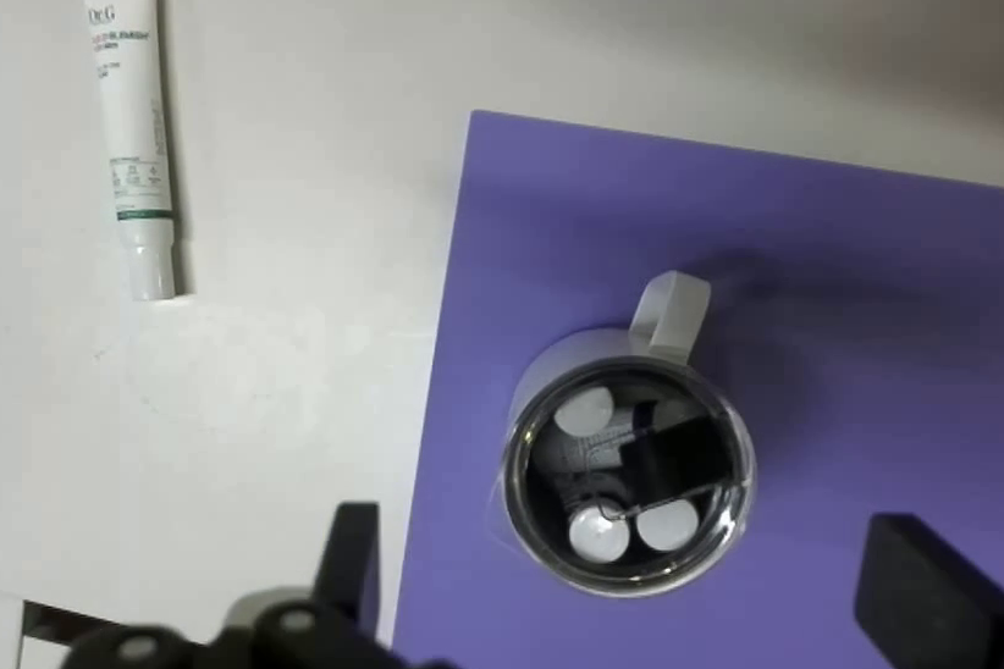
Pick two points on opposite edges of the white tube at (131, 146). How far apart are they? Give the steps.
Actual span ≈ 2.5 cm
Endpoints: (108, 148), (170, 143)
Span in pixels = √((170 − 108)² + (148 − 143)²) = 62 px
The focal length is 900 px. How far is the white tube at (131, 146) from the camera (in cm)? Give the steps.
Depth = focal length × actual span / span in pixels = 900 × 2.5 / 62 = 36.3 cm
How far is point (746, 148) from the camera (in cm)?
37.2
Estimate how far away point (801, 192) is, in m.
0.37
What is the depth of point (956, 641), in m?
0.13
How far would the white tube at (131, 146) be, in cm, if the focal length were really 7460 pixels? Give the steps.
Depth = focal length × actual span / span in pixels = 7460 × 2.5 / 62 = 300.8 cm
